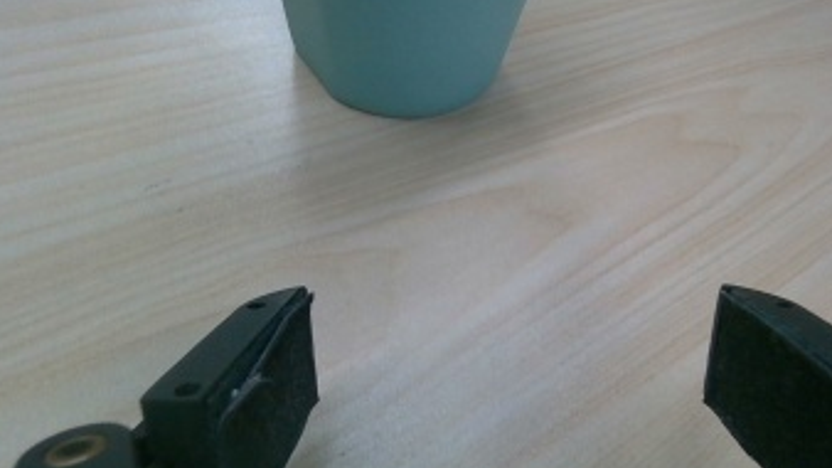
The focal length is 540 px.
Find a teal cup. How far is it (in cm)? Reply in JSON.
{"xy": [400, 45], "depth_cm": 14.5}
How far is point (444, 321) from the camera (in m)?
0.138
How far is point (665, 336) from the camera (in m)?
0.148
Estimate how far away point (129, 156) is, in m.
0.147
